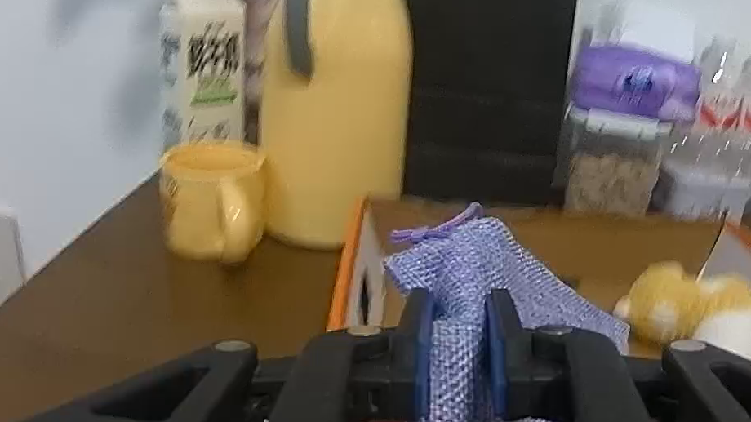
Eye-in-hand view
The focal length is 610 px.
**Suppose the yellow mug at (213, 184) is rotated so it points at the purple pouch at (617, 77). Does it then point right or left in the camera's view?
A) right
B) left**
A) right

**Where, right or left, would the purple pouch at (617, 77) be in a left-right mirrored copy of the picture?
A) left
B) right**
A) left

